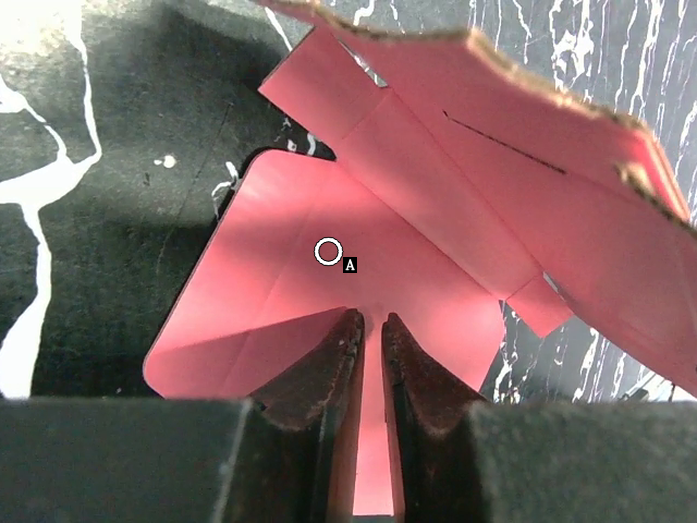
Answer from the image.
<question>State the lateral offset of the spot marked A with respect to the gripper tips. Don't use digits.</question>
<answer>Left one centimetre</answer>
